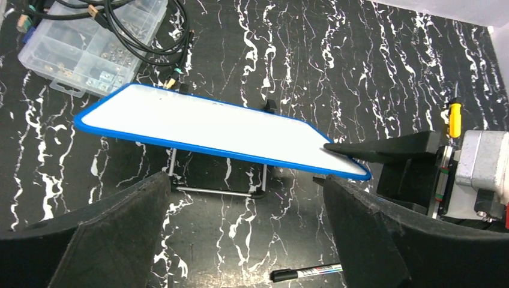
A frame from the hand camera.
sideways move to the marker at 285,274: Right by 2.3 inches.
the whiteboard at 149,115 side relative to gripper (left/right): Left.
remaining stroke from the gripper tips to the whiteboard: 4.5 inches.
forward gap from fingertips along the tool axis to the marker at 285,274: 0.9 inches.
